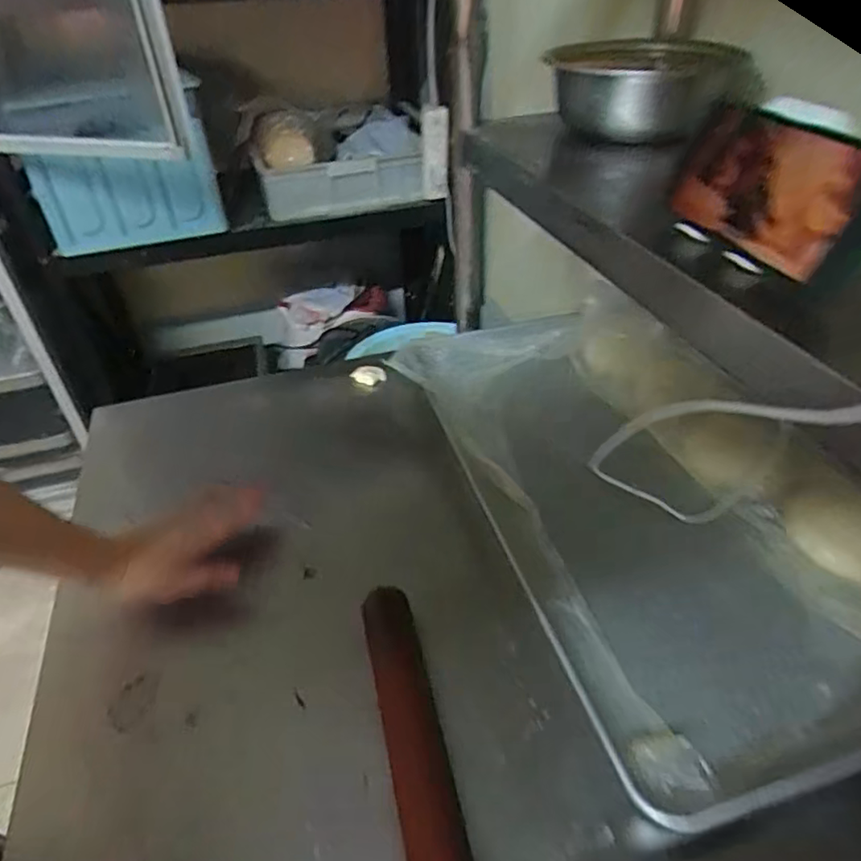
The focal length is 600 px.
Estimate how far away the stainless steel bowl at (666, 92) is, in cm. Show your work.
Endpoints: (555, 96), (762, 82)
Actual size ≈ 22.8 cm
Apparent size = √((762 - 555)² + (96 - 82)²) = 207 px
Distance from the camera = focal length · actual size / apparent size = 600 · 22.8 / 207 = 66.1 cm
